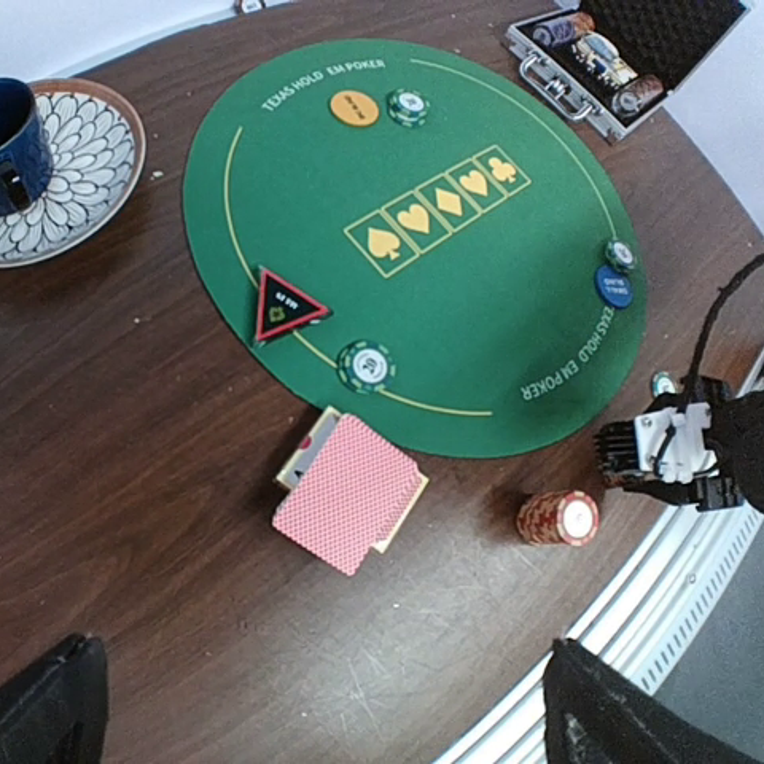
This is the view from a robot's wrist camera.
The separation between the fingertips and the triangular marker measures 333 mm.
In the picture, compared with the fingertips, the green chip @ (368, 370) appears higher.
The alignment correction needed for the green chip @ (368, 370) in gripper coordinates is 35 mm right and 61 mm down.
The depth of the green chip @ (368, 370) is 405 mm.
